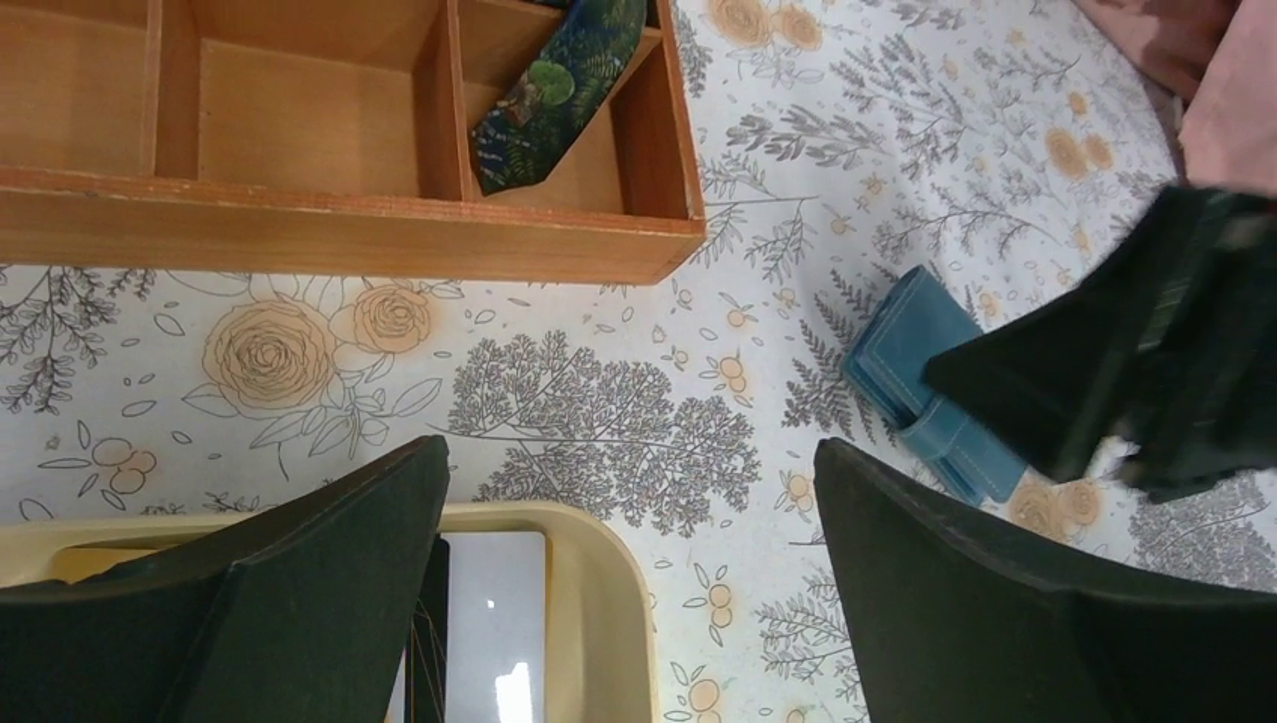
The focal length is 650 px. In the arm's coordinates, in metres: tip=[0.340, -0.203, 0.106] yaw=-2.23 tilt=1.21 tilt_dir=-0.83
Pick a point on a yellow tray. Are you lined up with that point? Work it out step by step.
Yellow tray: at (600, 651)
Where the gripper would land if lowered vertically: (524, 495)
Gap right in the picture ≈ 0.026 m
Gap up in the picture ≈ -0.053 m
Picture right, in the arm's axes = (cos(yaw), sin(yaw)) = (cos(-2.23), sin(-2.23)) = (-0.612, -0.790)
Picture up, in the arm's axes = (-sin(yaw), cos(yaw)) = (0.790, -0.612)
Move = gap right × picture right + gap up × picture up = 0.026 × (-0.612, -0.790) + (-0.053) × (0.790, -0.612) = (-0.058, 0.012) m
Target = tip + move = (0.340, -0.203) + (-0.058, 0.012) = (0.282, -0.191) m
Length of the move = √((-0.058)² + 0.012²) = 0.059 m
Lined up (within 0.02 m)? 0.059 ≥ 0.02, so no
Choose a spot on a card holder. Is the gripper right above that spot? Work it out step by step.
Card holder: at (919, 324)
Where the gripper would land if lowered vertically: (524, 495)
Gap right in the picture ≈ 0.180 m
Gap up in the picture ≈ 0.086 m
Picture right, in the arm's axes = (cos(yaw), sin(yaw)) = (cos(-2.23), sin(-2.23)) = (-0.612, -0.790)
Picture up, in the arm's axes = (-sin(yaw), cos(yaw)) = (0.790, -0.612)
Move = gap right × picture right + gap up × picture up = 0.180 × (-0.612, -0.790) + 0.086 × (0.790, -0.612) = (-0.042, -0.195) m
Target = tip + move = (0.340, -0.203) + (-0.042, -0.195) = (0.298, -0.398) m
Length of the move = √((-0.042)² + (-0.195)²) = 0.199 m
Lined up (within 0.02 m)? 0.199 ≥ 0.02, so no
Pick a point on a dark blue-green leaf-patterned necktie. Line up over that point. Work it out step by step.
Dark blue-green leaf-patterned necktie: at (524, 134)
Where the gripper would land if lowered vertically: (524, 495)
Gap right in the picture ≈ -0.014 m
Gap up in the picture ≈ 0.133 m
Picture right, in the arm's axes = (cos(yaw), sin(yaw)) = (cos(-2.23), sin(-2.23)) = (-0.612, -0.790)
Picture up, in the arm's axes = (-sin(yaw), cos(yaw)) = (0.790, -0.612)
Move = gap right × picture right + gap up × picture up = -0.014 × (-0.612, -0.790) + 0.133 × (0.790, -0.612) = (0.114, -0.070) m
Target = tip + move = (0.340, -0.203) + (0.114, -0.070) = (0.454, -0.273) m
Length of the move = √(0.114² + (-0.070)²) = 0.134 m
Lined up already (within 0.02 m)? 0.134 ≥ 0.02, so no
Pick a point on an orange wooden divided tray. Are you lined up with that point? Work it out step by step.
Orange wooden divided tray: at (237, 131)
Where the gripper would land if lowered vertically: (524, 495)
Gap right in the picture ≈ -0.111 m
Gap up in the picture ≈ 0.120 m
Picture right, in the arm's axes = (cos(yaw), sin(yaw)) = (cos(-2.23), sin(-2.23)) = (-0.612, -0.790)
Picture up, in the arm's axes = (-sin(yaw), cos(yaw)) = (0.790, -0.612)
Move = gap right × picture right + gap up × picture up = -0.111 × (-0.612, -0.790) + 0.120 × (0.790, -0.612) = (0.163, 0.014) m
Target = tip + move = (0.340, -0.203) + (0.163, 0.014) = (0.503, -0.189) m
Length of the move = √(0.163² + 0.014²) = 0.164 m
Lined up (within 0.02 m)? 0.164 ≥ 0.02, so no
